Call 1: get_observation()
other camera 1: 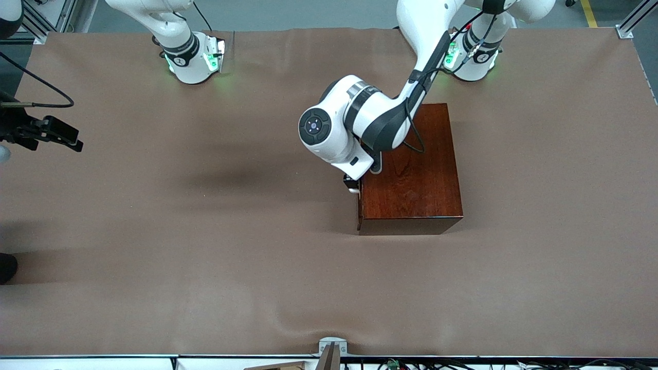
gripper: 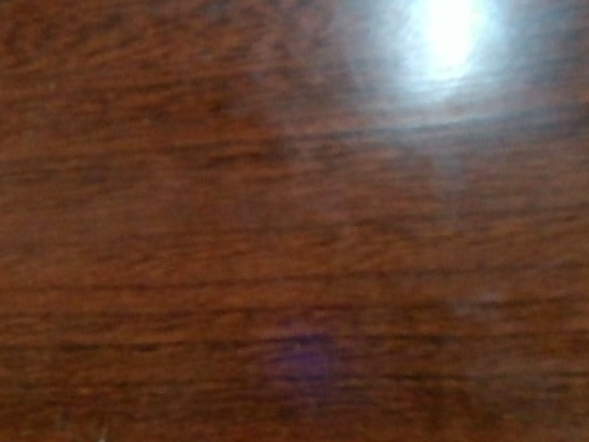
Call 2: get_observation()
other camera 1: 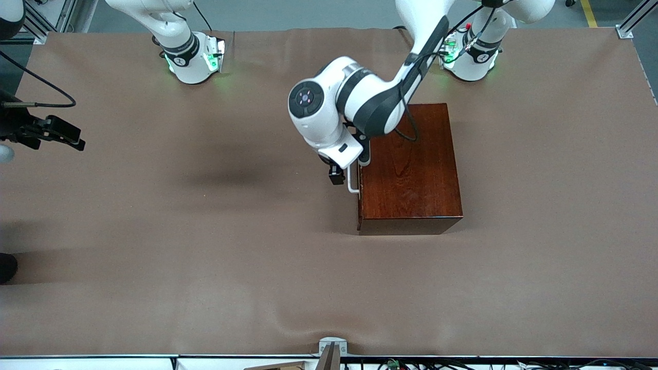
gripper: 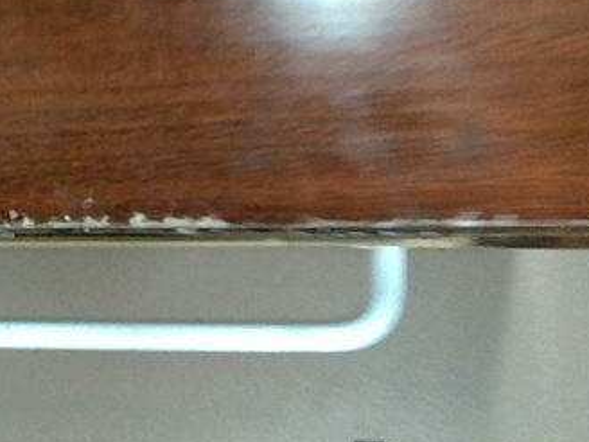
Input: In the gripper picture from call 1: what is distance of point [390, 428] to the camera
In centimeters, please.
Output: 10.3 cm
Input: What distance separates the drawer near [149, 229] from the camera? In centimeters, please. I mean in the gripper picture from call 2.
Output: 15.2 cm
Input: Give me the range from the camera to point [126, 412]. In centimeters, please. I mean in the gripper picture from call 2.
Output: 35.2 cm
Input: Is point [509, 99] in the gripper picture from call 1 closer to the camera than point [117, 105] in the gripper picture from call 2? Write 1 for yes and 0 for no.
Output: 1
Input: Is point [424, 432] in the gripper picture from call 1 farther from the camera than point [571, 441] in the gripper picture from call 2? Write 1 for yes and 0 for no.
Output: 0
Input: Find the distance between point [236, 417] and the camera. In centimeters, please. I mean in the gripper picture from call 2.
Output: 35.6 cm
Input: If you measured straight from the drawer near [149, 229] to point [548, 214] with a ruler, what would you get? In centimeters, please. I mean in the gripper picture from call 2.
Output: 8.4 cm
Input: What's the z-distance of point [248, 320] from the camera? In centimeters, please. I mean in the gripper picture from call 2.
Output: 35.8 cm
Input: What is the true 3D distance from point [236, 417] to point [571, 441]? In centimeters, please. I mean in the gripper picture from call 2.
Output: 16.7 cm
